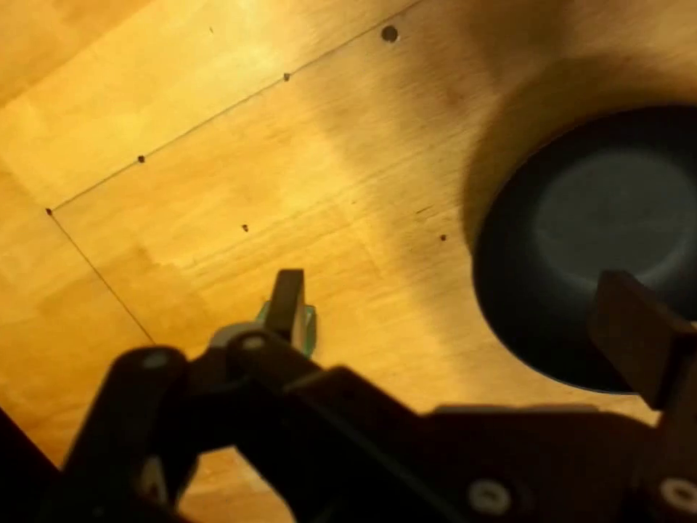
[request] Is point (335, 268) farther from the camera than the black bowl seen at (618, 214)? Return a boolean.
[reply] true
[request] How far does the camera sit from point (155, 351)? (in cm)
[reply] Point (155, 351) sits 10.6 cm from the camera.
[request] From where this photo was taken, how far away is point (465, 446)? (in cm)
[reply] Looking through the camera, point (465, 446) is about 7.5 cm away.
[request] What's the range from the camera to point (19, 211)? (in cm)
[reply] The estimated depth of point (19, 211) from the camera is 46.0 cm.
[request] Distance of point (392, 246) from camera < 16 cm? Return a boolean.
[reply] false
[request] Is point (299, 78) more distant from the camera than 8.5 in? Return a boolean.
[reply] true
